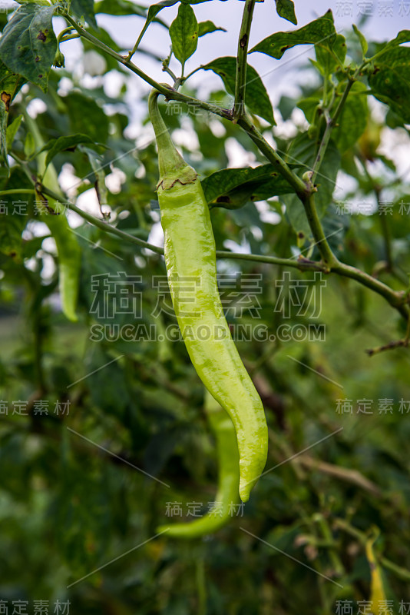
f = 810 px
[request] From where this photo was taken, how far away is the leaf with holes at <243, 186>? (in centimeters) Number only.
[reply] 31.8
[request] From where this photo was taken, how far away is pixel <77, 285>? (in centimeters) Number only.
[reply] 40.4
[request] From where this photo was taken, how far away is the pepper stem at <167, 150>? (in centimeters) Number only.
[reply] 28.9
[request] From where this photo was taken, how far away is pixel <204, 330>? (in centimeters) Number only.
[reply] 28.0
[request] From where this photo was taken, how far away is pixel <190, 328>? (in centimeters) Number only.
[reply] 28.1
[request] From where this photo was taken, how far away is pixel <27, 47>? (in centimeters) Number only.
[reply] 28.0
